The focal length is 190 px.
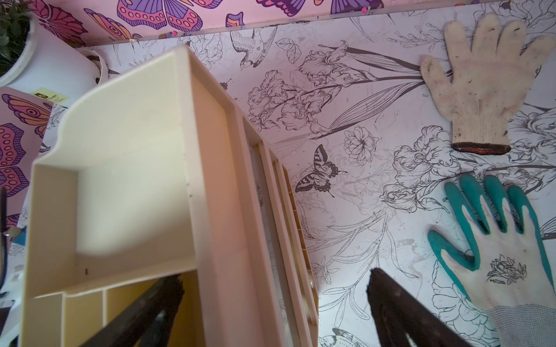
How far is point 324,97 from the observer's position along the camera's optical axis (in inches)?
14.50

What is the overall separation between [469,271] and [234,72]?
1.645ft

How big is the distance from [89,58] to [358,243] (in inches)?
31.00

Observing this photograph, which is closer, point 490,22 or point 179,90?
point 179,90

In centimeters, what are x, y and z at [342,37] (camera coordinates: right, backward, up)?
(13.5, -38.1, 24.2)

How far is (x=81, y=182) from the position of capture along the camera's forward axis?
171mm

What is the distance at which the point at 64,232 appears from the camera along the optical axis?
0.517 ft

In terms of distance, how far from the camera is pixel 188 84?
0.288 ft

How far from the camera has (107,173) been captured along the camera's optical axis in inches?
6.54

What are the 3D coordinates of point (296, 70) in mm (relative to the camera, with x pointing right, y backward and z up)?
(47, -392, 186)

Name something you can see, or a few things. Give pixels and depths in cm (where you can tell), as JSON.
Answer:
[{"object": "white knit glove", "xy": [481, 81], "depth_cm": 30.3}, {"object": "teal-coated glove", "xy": [506, 255]}]

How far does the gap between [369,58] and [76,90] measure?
2.192ft

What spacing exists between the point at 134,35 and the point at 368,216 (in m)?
0.715

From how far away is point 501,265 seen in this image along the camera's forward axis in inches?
9.89

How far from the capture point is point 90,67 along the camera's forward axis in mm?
497

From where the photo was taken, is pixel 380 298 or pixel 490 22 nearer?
pixel 380 298

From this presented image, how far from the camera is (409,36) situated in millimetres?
351

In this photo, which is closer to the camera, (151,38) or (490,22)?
(490,22)
